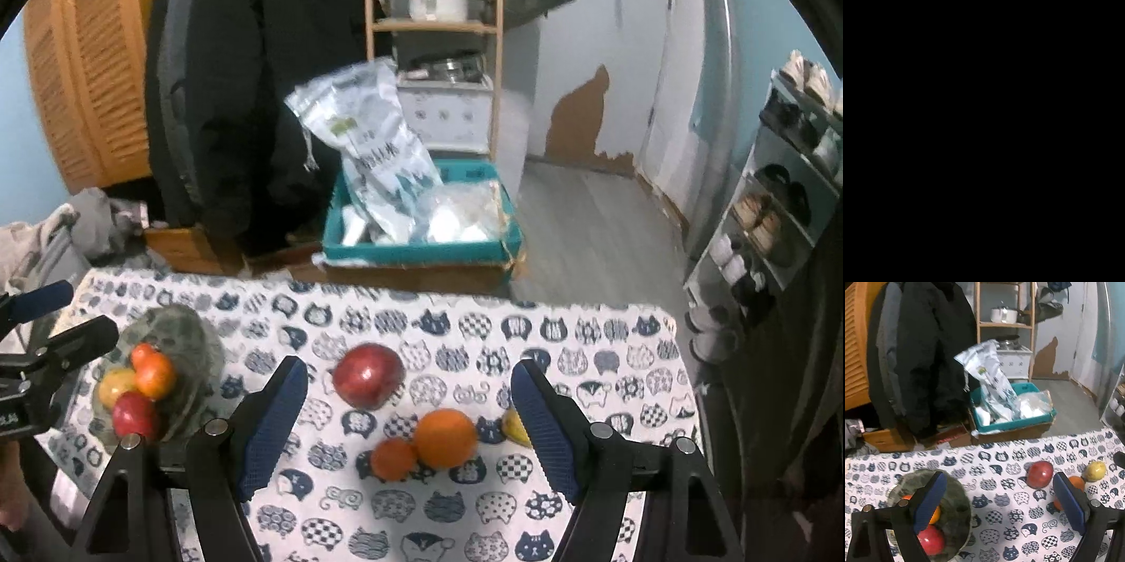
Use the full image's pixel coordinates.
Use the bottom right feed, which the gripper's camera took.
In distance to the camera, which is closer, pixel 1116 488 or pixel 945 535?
pixel 945 535

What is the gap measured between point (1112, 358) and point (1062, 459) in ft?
4.529

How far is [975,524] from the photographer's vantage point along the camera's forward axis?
10.13 inches

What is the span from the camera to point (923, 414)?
1.874ft

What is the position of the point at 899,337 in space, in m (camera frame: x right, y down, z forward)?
(-0.312, -0.308, 0.386)

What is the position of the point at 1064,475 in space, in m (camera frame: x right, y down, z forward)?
(0.060, 0.040, 0.094)

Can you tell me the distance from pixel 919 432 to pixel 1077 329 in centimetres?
197.5

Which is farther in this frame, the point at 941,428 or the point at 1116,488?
the point at 941,428

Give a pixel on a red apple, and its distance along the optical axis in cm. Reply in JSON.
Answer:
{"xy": [1041, 474], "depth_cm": 30.2}

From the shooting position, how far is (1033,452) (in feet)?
1.326

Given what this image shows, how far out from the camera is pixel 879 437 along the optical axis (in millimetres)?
743

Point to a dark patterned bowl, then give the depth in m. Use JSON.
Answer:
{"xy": [955, 507], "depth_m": 0.302}

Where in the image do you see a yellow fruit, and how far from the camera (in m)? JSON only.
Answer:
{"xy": [1096, 467], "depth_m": 0.304}

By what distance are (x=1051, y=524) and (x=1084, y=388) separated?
1809mm

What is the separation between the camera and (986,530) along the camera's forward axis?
0.244 m

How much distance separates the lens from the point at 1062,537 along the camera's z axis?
21.8 cm

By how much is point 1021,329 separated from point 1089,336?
1.072 meters

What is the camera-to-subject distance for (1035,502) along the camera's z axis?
0.305 metres

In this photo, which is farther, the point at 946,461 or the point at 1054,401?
the point at 1054,401

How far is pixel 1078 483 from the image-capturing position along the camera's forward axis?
0.284m
